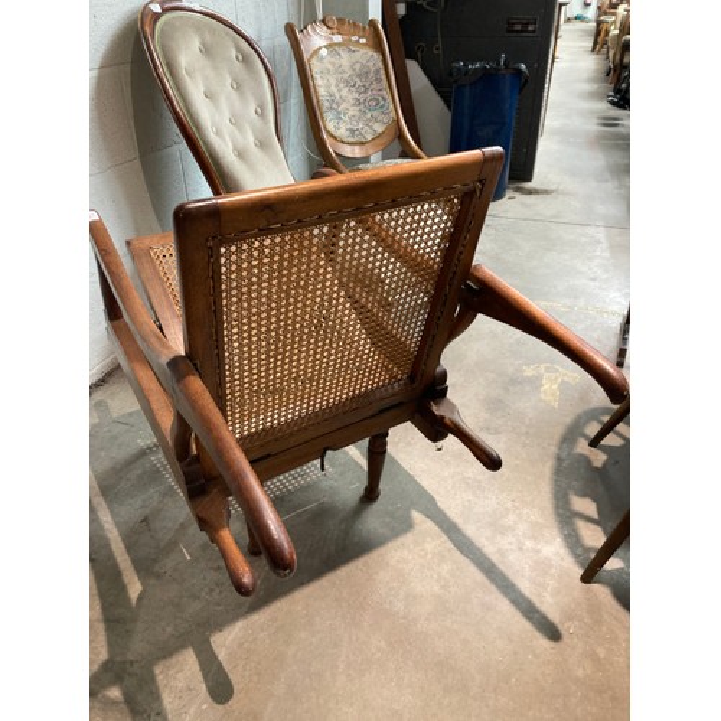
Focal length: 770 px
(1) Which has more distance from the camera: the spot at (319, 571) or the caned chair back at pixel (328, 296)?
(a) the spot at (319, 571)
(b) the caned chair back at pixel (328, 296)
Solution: (a)
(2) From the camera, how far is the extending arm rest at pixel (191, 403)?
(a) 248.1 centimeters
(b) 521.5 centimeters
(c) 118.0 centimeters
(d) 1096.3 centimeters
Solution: (c)
